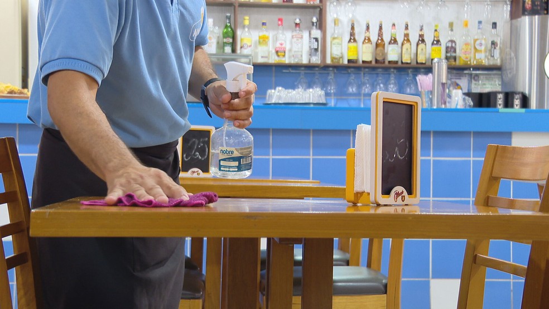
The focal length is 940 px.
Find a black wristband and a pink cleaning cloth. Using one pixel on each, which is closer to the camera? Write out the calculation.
Black wristband: at (205, 96), depth ≈ 224.6 cm
Pink cleaning cloth: at (153, 203), depth ≈ 161.9 cm
Compare the depths: 161.9 < 224.6
Answer: pink cleaning cloth
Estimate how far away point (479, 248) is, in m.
2.34
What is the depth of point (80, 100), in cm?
177.2
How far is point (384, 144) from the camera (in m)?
1.90
